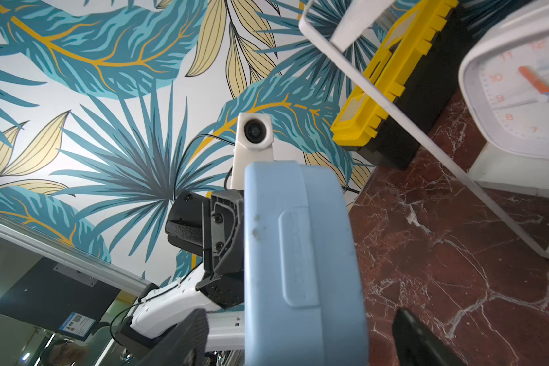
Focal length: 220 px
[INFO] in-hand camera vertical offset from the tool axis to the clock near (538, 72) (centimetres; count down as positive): -8.9
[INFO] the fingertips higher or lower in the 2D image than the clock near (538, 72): lower
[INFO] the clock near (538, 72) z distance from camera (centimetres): 13.4
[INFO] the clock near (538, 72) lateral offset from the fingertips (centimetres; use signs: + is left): -14.5
